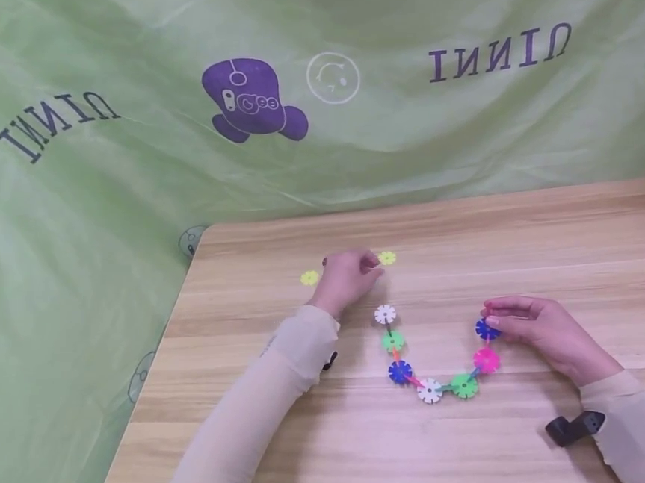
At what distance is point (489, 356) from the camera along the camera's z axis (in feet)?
1.388

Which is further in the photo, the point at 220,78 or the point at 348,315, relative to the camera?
the point at 348,315

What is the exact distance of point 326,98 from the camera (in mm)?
502

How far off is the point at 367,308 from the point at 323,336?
0.467 feet

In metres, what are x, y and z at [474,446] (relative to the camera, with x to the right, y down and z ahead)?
(0.182, 0.274, 0.393)

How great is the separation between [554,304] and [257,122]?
0.486 meters

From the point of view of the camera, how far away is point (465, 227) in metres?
0.601

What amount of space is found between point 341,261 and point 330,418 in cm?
23.4

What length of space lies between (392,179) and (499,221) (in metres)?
0.211

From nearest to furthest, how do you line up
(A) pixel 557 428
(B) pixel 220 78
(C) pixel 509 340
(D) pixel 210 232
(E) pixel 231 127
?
(A) pixel 557 428
(C) pixel 509 340
(B) pixel 220 78
(E) pixel 231 127
(D) pixel 210 232

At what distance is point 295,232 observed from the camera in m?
0.716

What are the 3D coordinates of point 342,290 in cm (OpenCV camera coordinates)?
(2.7, 7.2, 45.7)

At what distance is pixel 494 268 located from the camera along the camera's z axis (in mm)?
530

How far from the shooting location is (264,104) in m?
0.500

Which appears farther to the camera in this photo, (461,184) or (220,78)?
(461,184)

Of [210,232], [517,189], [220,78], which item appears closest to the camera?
[220,78]

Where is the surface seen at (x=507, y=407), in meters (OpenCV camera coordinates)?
(0.232, 0.233, 0.407)

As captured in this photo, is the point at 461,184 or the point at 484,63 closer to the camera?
the point at 484,63

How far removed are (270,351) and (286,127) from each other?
0.346 m

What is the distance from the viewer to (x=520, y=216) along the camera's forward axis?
0.581 metres

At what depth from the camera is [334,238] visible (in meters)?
0.680

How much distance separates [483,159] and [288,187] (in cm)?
35.5

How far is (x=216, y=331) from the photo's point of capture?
0.619 metres
